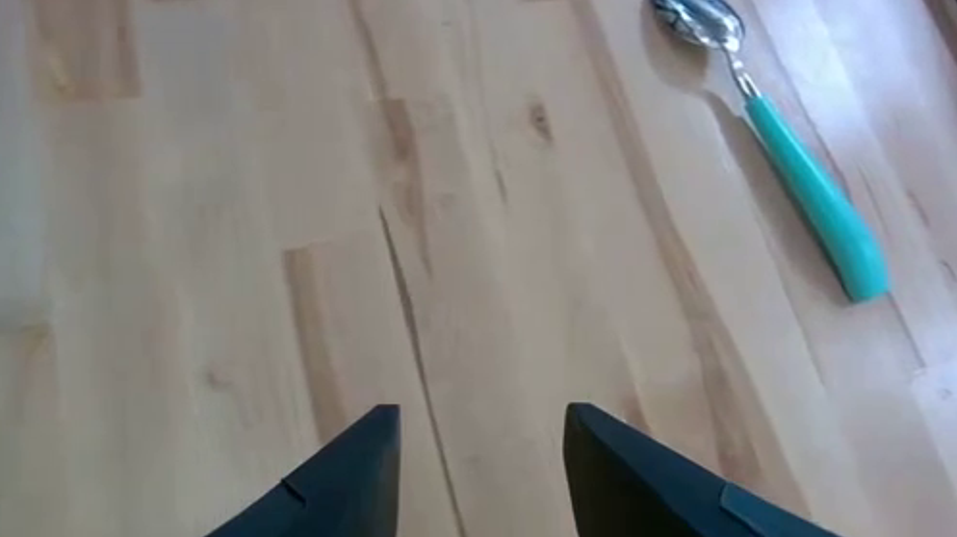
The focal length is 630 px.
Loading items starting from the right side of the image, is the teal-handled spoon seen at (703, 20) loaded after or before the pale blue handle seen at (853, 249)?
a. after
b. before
a. after
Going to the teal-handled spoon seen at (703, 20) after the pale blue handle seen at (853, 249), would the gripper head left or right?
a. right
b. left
b. left
